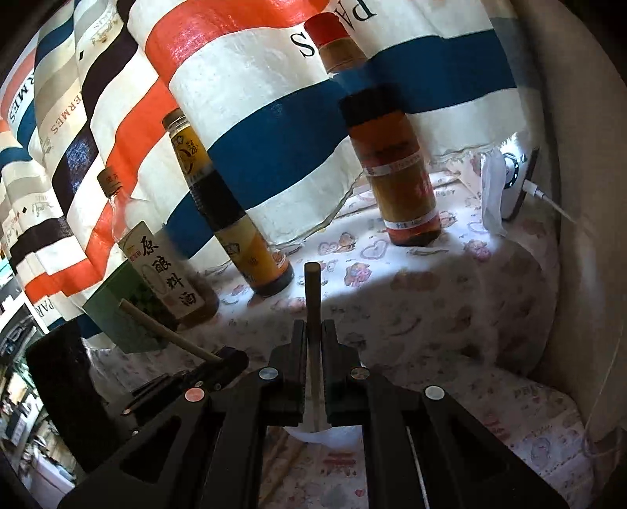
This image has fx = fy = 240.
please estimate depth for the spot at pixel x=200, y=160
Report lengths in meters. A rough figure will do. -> That's 0.21 meters.
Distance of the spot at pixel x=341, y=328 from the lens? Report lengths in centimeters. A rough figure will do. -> I'd say 25 centimeters.
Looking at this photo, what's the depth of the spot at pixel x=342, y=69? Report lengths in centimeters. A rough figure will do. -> That's 16 centimeters.
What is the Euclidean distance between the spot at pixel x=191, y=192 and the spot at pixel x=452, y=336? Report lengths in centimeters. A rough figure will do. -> Around 35 centimeters, point to point.
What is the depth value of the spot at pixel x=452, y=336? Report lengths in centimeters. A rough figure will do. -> Around 25 centimeters.
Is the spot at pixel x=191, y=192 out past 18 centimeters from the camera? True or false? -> True
